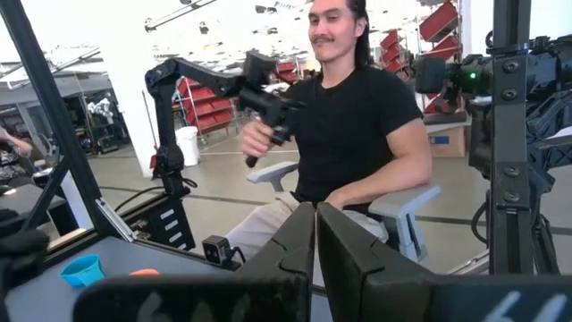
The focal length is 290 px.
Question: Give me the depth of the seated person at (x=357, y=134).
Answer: 764 mm

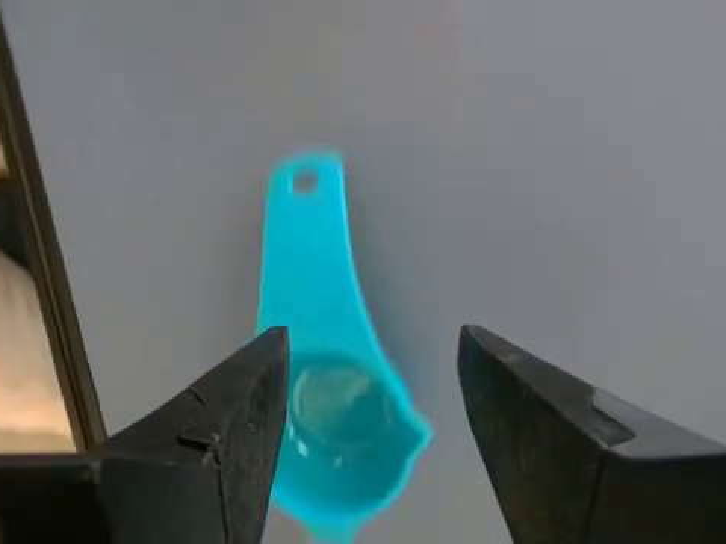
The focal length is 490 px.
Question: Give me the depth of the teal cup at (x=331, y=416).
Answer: 188 mm

